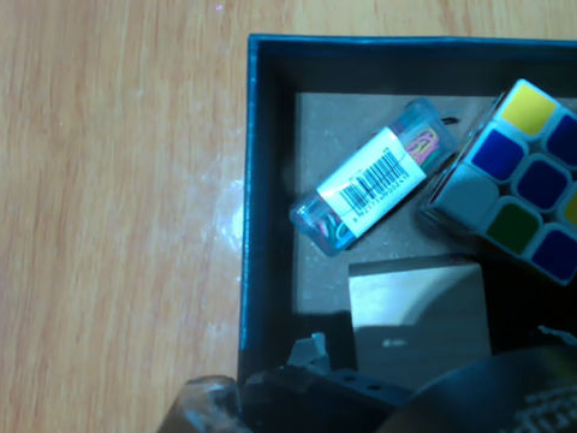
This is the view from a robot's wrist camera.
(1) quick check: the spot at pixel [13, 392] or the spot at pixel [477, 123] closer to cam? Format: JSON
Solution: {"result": "spot at pixel [477, 123]"}
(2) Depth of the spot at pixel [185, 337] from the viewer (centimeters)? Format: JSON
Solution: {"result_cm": 26.3}
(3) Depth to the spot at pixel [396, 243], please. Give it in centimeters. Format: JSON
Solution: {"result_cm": 25.1}
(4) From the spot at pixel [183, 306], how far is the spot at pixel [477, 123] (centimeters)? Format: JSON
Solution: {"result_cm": 15.8}
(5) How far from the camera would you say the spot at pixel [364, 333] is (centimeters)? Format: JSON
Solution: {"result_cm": 20.2}
